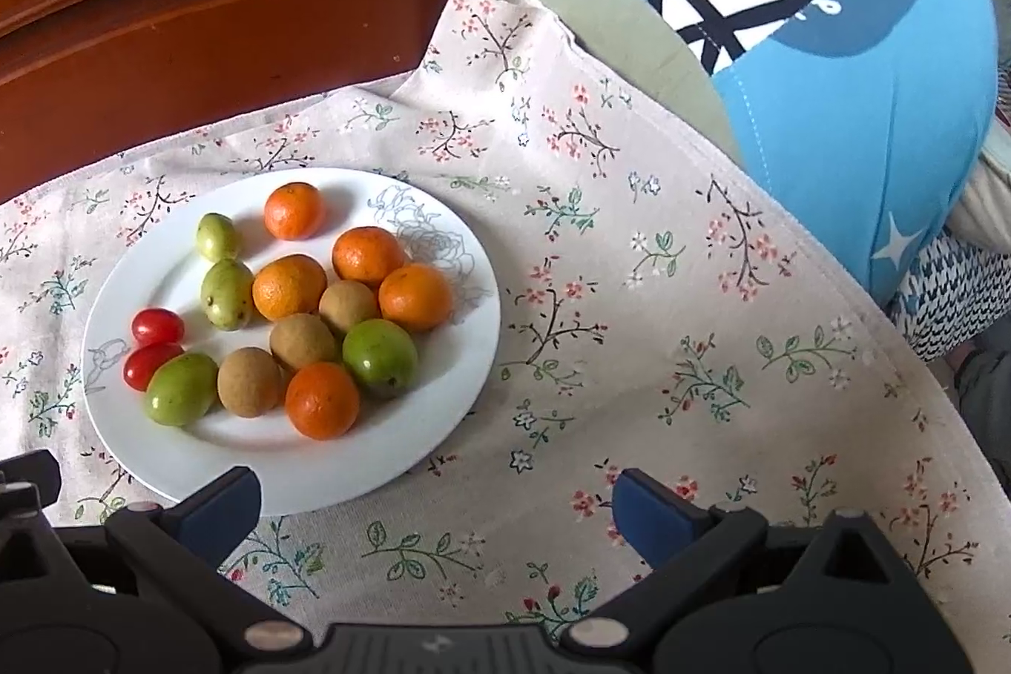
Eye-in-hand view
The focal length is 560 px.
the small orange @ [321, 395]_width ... 3.0 cm
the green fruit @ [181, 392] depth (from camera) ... 21.1 cm
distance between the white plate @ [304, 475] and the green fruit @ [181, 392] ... 6.2 cm
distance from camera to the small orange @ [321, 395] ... 20.8 cm
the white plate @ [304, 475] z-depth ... 20.7 cm
